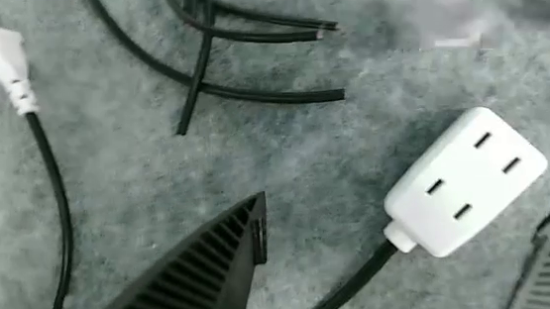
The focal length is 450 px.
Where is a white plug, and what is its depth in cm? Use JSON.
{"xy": [481, 165], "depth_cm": 14.5}
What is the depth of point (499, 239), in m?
0.16
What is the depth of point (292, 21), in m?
0.17
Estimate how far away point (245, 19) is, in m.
0.18
